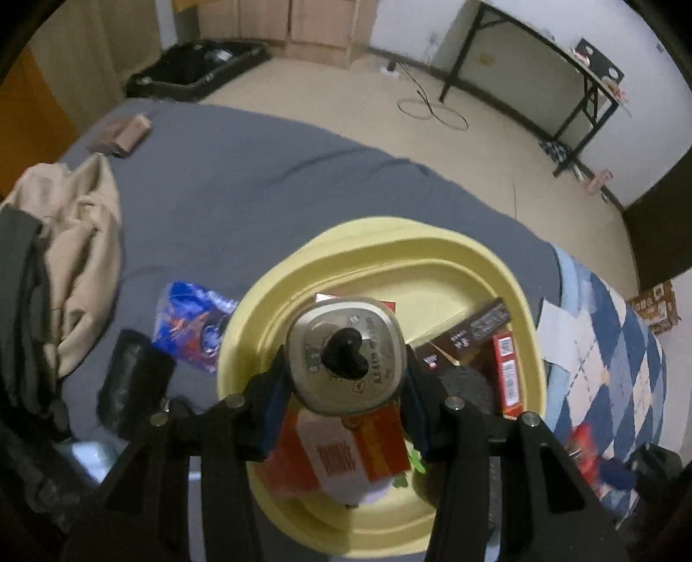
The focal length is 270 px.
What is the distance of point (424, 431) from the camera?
0.067 metres

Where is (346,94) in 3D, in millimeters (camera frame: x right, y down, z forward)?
(20, -908, 1023)

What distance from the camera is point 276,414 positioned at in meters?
0.081

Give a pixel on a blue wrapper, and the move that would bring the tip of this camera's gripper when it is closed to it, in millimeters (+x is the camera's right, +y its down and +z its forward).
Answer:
(190, 324), offset (-113, -6, 43)

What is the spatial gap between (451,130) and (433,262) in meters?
1.200

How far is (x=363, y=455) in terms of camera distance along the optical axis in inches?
4.86

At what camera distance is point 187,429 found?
2.54 inches

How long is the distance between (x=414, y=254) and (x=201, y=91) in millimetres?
1308

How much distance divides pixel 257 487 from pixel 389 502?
0.112m

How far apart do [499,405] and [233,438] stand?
176 millimetres

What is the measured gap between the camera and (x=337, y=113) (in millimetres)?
958

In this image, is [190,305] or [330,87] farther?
[330,87]

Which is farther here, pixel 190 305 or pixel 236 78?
pixel 236 78

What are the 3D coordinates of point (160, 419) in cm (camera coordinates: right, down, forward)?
(-5.7, 4.2, 6.1)

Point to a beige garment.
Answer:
(82, 241)

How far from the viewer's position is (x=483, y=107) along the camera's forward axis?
1.214m

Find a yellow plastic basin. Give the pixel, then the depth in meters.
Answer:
(432,241), 0.197 meters

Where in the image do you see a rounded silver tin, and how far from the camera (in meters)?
[346,354], 0.088 meters

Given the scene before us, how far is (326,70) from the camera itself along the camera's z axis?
1100 millimetres

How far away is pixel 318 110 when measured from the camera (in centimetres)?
95.4

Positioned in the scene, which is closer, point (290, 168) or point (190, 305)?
point (190, 305)

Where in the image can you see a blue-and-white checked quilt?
[606,354]

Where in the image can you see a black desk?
(554, 48)
